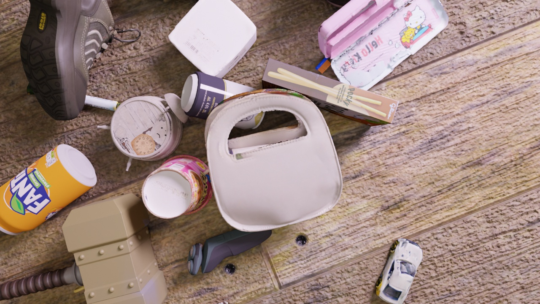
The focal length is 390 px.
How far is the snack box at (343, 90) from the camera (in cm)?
57.3
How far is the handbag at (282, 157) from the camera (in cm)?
56.4
